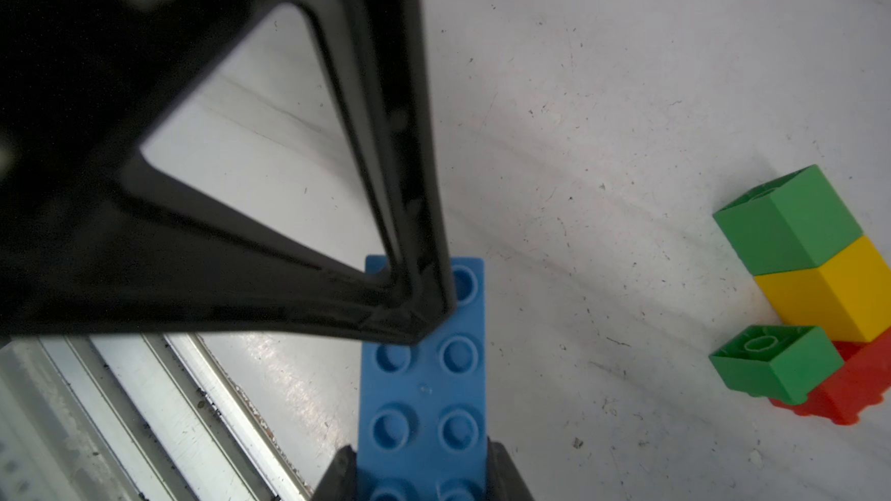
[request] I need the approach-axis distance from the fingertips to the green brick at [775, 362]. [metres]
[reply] 0.063 m.
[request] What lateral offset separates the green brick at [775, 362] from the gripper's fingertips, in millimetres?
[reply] 164 mm to the right.
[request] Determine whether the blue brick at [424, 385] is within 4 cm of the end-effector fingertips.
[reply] Yes.
